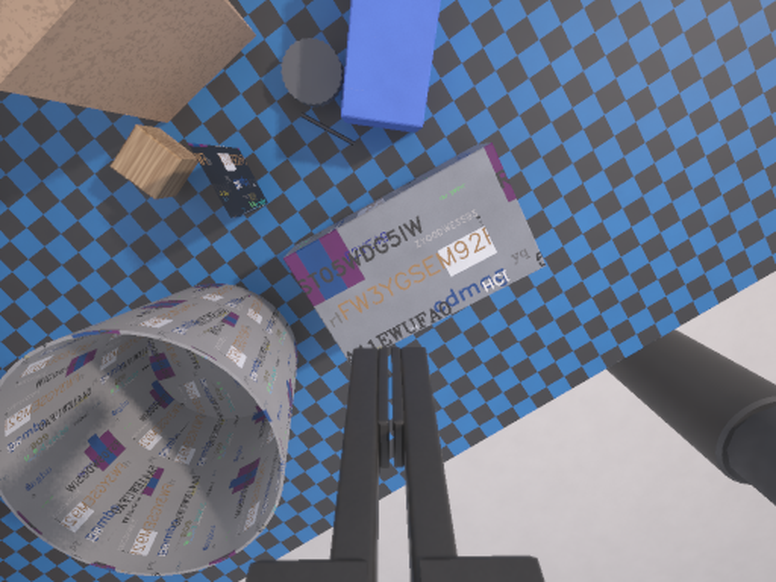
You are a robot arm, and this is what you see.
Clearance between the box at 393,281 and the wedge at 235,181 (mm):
36
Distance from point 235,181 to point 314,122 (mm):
72
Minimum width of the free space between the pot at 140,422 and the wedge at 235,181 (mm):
52
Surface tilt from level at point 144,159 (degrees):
0
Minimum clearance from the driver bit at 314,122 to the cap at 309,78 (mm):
5
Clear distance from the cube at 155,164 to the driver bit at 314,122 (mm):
77
